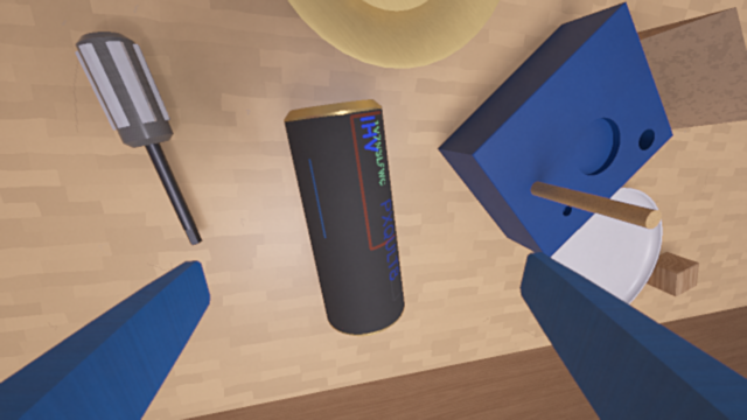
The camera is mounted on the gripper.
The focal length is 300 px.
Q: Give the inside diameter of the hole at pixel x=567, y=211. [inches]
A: approximately 0.3 inches
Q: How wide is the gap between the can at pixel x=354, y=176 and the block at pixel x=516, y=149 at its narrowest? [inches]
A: approximately 1.8 inches
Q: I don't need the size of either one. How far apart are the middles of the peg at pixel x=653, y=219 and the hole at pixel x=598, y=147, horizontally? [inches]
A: approximately 2.0 inches
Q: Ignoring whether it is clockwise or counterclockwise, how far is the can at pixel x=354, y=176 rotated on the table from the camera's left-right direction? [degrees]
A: approximately 82°
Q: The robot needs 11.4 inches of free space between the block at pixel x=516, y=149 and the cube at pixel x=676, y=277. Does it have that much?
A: no
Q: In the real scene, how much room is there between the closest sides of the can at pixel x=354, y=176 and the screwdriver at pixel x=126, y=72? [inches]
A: approximately 2.3 inches
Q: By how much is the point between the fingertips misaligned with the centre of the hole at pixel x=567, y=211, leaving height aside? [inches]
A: approximately 6.2 inches
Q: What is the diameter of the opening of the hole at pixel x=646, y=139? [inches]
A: approximately 0.6 inches
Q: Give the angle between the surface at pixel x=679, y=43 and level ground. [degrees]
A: approximately 75°
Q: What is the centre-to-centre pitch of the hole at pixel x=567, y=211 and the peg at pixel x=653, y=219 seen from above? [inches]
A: approximately 1.3 inches
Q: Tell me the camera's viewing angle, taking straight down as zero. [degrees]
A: approximately 23°
